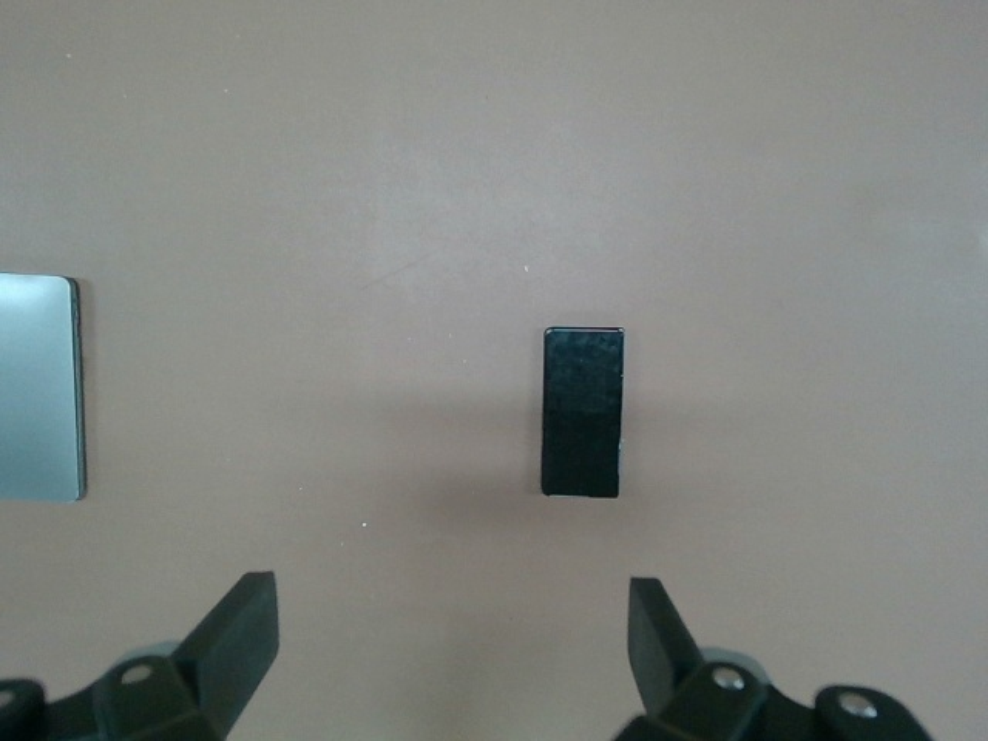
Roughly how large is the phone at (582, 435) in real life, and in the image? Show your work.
Real span ≈ 15.6 cm
Opposite edges: (581, 495), (584, 327)
Apparent span = √((584 - 581)² + (495 - 327)²) = 168 px
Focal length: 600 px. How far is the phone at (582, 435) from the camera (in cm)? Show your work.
Distance from the camera = focal length × real span / apparent span = 600 × 15.6 / 168 = 55.7 cm
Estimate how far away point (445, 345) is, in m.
0.55
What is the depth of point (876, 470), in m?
0.56
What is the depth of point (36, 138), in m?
0.53
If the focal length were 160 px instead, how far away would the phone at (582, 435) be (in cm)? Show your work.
Distance from the camera = focal length × real span / apparent span = 160 × 15.6 / 168 = 14.9 cm
